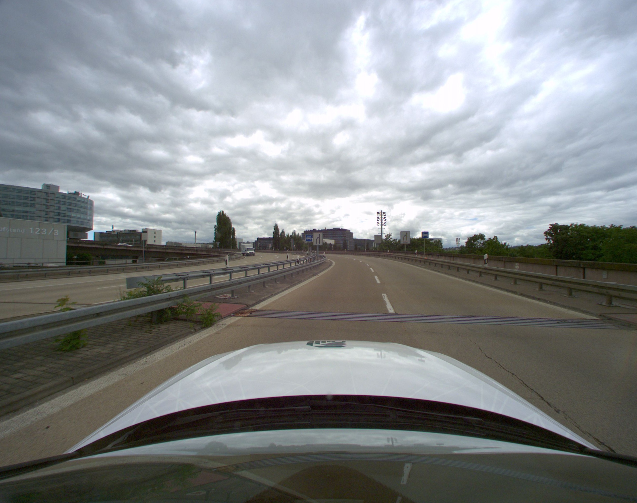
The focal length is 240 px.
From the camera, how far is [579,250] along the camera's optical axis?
5599 centimetres

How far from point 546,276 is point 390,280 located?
6177 mm

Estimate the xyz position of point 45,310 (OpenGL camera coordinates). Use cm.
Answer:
(-723, -156, -622)

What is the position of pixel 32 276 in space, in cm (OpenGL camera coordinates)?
(-2100, -192, -1725)

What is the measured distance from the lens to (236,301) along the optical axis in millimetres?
7302

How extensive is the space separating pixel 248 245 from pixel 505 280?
59.0m

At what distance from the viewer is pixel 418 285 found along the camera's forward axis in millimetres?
10751

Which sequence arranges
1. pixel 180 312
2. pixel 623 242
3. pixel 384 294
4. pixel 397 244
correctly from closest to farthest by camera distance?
pixel 180 312 < pixel 384 294 < pixel 623 242 < pixel 397 244

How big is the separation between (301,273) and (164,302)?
1161cm

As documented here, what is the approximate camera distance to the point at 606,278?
7334 mm

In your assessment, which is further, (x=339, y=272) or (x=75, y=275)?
(x=75, y=275)

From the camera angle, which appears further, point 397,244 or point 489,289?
point 397,244

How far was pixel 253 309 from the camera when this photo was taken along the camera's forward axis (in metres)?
6.67

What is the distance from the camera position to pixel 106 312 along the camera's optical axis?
3.74m

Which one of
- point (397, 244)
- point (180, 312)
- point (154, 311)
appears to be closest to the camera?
point (154, 311)

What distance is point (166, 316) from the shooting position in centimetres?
499

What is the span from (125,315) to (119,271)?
82.7 feet

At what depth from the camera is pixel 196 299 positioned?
5255 mm

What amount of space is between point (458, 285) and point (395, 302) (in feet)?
15.9

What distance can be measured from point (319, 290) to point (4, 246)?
251ft

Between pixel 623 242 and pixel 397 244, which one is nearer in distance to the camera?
pixel 623 242

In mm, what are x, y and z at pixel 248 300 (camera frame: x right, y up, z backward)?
(-2368, -1570, -7575)

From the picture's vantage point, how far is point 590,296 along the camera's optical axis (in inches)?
287
